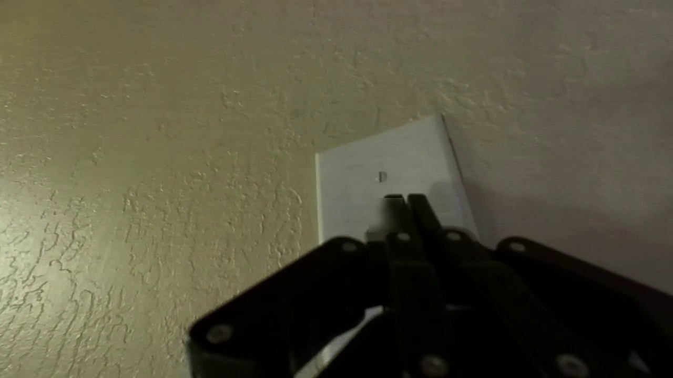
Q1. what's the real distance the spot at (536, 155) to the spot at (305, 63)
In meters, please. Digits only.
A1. 0.186

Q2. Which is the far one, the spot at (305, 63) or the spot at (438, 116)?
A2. spot at (305, 63)

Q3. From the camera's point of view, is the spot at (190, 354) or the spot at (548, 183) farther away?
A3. spot at (548, 183)

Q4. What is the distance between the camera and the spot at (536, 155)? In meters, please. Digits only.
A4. 0.189

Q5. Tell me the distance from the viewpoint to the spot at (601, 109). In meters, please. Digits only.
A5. 0.187

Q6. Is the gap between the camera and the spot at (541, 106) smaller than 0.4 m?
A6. yes

